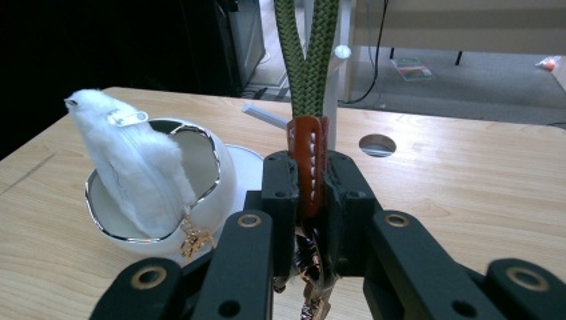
Less than 30 centimetres between the lens and the spot at pixel column 150, row 148?

yes

Quick one: the spot at pixel column 417, row 174 or the fluffy white pouch at column 128, row 160, which is farther out from the camera?

the spot at pixel column 417, row 174

So how far is the fluffy white pouch at column 128, row 160 from the spot at pixel column 486, row 83? Spell it out.

one hundred ninety-eight centimetres

In terms of distance from the camera, does the spot at pixel column 128, row 128 exceed the spot at pixel column 558, row 123?

no

